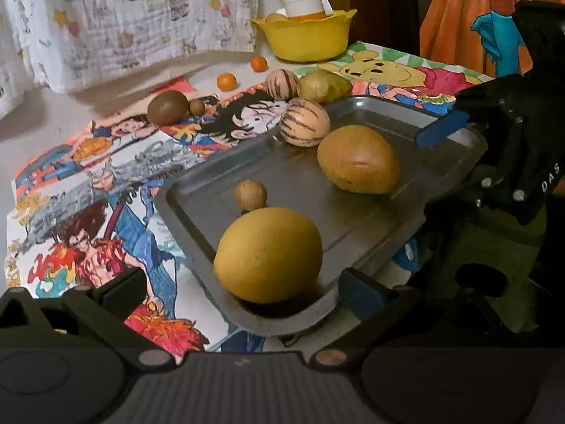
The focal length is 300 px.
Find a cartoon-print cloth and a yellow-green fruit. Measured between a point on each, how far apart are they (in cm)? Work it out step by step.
Cartoon-print cloth: at (24, 1), depth ≈ 29.0 cm
Yellow-green fruit: at (270, 253), depth ≈ 15.3 cm
Offset across the image ≈ 47.2 cm
Depth offset = 29.0 - 15.3 = 13.7 cm
Total distance = sqrt(offset across the image^2 + depth offset^2) = sqrt(47.2^2 + 13.7^2) = 49.1 cm
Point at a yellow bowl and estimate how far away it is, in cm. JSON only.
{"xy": [311, 40], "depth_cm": 52.7}
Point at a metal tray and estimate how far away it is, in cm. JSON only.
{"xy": [362, 231], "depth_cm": 21.7}
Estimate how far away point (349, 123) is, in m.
0.349
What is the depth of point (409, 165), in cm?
26.6
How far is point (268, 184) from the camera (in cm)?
28.5
